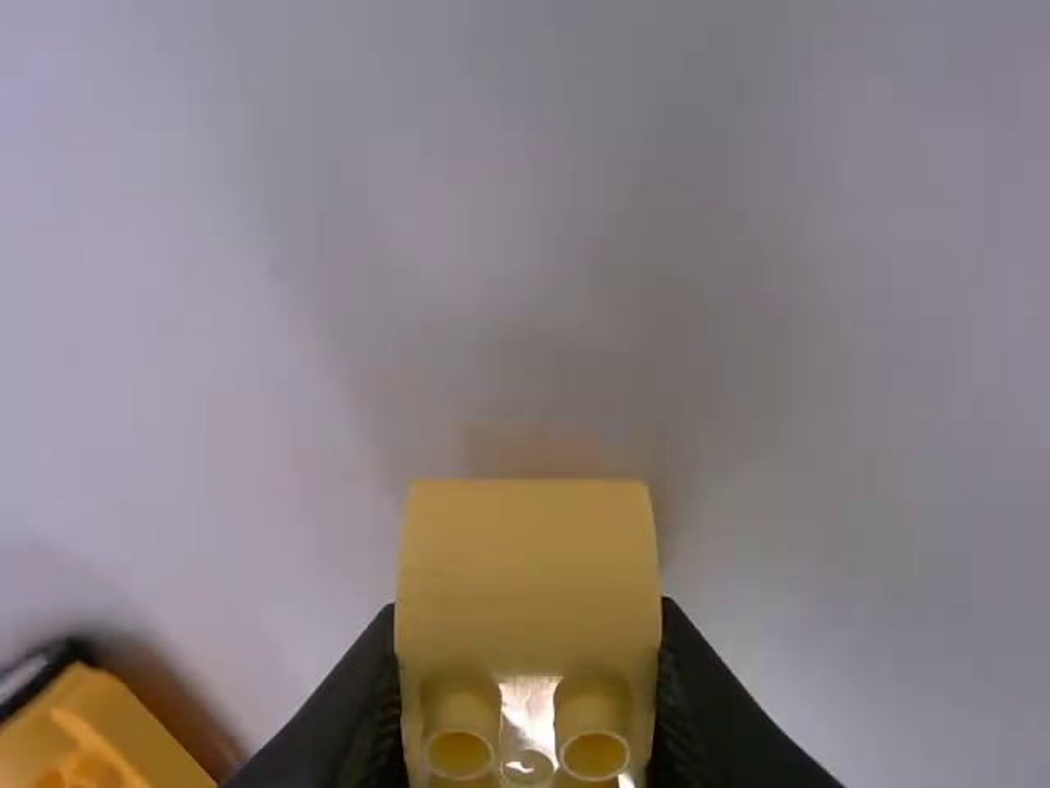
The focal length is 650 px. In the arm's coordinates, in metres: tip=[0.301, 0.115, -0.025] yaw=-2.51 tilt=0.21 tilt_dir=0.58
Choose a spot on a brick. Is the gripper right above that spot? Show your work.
Brick: pixel (529, 575)
Where the gripper would land: (531, 637)
Gap right in the image ≈ 0.002 m
Gap up in the image ≈ 0.020 m
Image right, in the arm's axes = (cos(yaw), sin(yaw)) = (cos(-2.51), sin(-2.51)) = (-0.807, -0.590)
Image up, in the arm's axes = (-sin(yaw), cos(yaw)) = (0.590, -0.807)
Move = gap right × image right + gap up × image up = 0.002 × (-0.807, -0.590) + 0.020 × (0.590, -0.807) = (0.010, -0.017) m
Goal = tip + move = (0.301, 0.115) + (0.010, -0.017) = (0.311, 0.098) m
Length of the move = √(0.010² + (-0.017)²) = 0.01972 m
Lined up (within 0.02 m)? 0.01972 < 0.02, so yes
